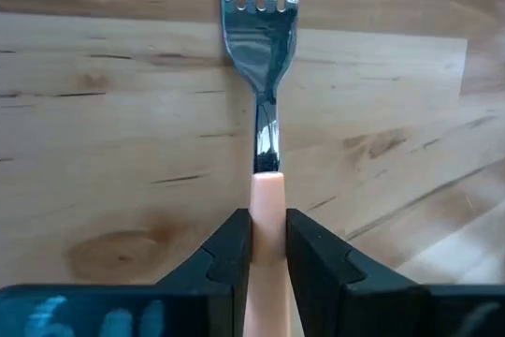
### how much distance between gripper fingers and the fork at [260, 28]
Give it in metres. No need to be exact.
0.06 metres

